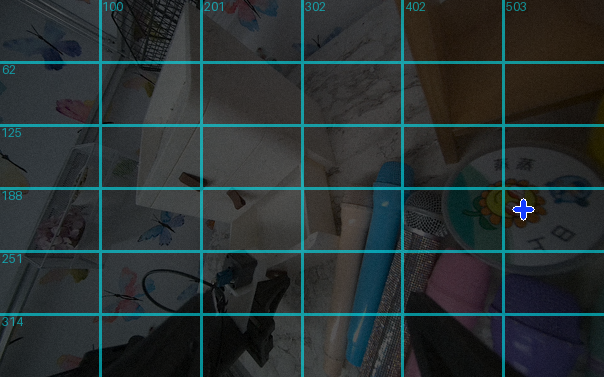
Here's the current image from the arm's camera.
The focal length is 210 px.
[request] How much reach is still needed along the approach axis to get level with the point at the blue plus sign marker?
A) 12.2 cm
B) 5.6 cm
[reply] B
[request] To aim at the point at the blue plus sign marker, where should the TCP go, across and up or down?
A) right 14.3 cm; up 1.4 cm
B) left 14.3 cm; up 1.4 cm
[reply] A
